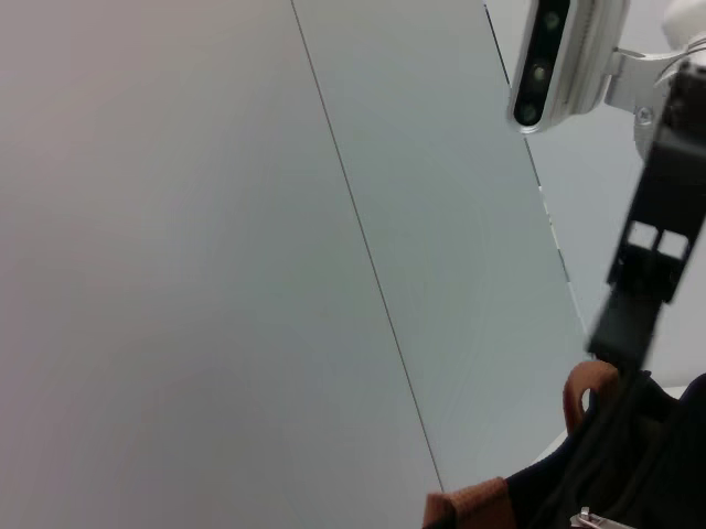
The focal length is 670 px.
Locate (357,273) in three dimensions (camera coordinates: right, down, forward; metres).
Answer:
(0.012, 0.006, 0.644)

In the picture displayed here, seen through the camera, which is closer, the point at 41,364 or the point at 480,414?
the point at 41,364

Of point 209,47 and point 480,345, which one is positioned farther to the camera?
point 480,345

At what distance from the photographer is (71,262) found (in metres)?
0.448

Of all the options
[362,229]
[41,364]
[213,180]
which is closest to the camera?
[41,364]

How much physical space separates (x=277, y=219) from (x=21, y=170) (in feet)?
0.690

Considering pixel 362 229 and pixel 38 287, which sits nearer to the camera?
pixel 38 287

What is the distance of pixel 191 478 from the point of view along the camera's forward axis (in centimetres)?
48.4

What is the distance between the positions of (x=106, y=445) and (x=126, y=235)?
145 mm

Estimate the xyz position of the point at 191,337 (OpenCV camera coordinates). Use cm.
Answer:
(-11.5, 5.3, 50.3)

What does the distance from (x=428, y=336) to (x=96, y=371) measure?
36.0 centimetres

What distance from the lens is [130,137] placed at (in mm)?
496

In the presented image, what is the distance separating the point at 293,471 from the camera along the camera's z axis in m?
0.550

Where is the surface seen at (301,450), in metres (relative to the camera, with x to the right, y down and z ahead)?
(-0.036, 0.152, 0.559)

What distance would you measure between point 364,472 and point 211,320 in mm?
207

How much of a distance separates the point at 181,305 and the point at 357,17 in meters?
0.384

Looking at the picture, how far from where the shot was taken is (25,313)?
1.389 ft

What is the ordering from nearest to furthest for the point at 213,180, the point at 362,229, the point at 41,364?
the point at 41,364 < the point at 213,180 < the point at 362,229

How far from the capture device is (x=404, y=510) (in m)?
0.632

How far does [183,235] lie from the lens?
1.682 feet

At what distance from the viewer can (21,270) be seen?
0.425 m

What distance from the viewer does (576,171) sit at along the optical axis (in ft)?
2.944
